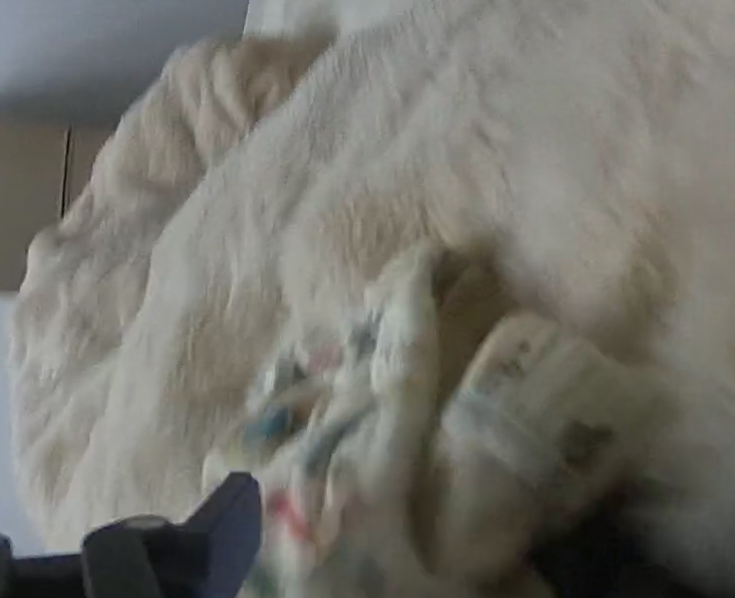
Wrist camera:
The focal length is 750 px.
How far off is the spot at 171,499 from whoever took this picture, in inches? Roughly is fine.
Depth: 12 inches.
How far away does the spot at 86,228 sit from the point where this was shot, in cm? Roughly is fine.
The spot at 86,228 sits about 68 centimeters away.
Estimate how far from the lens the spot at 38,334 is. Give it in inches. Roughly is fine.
The spot at 38,334 sits about 25 inches away.
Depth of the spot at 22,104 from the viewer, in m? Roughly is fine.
It's roughly 1.76 meters from the lens.
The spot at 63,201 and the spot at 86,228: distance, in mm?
I get 929 millimeters.
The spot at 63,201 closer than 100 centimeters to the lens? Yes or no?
no
